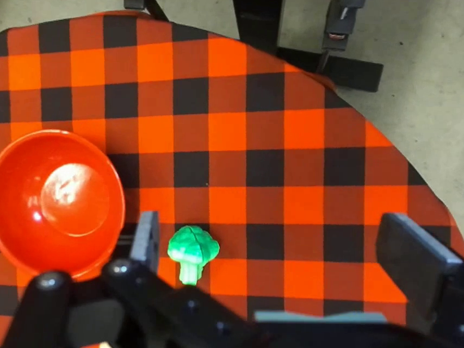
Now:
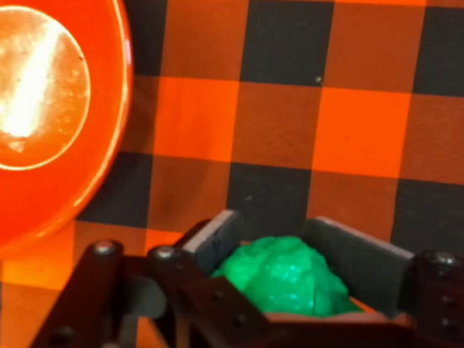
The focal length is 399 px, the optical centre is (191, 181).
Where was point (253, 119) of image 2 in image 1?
[182, 203]
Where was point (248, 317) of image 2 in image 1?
on the gripper
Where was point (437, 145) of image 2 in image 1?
[260, 207]
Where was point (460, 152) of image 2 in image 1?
[269, 209]
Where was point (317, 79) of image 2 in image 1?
[206, 184]
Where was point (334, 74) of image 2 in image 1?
[213, 181]
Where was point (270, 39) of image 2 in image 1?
[184, 168]
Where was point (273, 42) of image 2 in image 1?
[186, 169]
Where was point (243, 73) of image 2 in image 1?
[175, 183]
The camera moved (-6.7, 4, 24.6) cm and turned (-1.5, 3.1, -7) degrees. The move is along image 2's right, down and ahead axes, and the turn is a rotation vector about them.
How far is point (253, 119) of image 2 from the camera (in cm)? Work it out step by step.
Same point in image 1: (182, 203)
Lens distortion: small
Without the rotation = (182, 203) rotated by (1.5, -3.1, 7) degrees = (158, 190)
Parallax in x = 158 - 253 = -95 px
Pixels from centre = 158 - 191 = -33 px
Depth = (focal length * move right - pixels from centre * move ahead) / parallax = (399 * (-6.7) - (-33) * 24.6) / (-95) = (-2673.3 - (-811.8)) / (-95) = -1861.5 / (-95) = 19.6 cm
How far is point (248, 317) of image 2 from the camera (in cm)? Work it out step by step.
Same point in image 1: it moves with the camera, so can't triangulate
Estimated depth ≈ 8.9 cm
